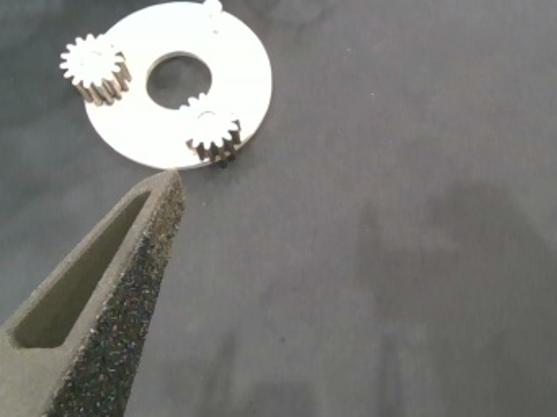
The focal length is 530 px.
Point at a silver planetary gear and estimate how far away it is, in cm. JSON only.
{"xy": [213, 141], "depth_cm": 35.9}
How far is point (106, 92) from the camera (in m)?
0.383
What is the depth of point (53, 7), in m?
0.415
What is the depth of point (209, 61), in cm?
40.2
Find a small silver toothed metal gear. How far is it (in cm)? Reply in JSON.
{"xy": [93, 61], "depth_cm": 37.8}
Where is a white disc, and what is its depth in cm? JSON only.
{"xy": [170, 30], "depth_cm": 40.4}
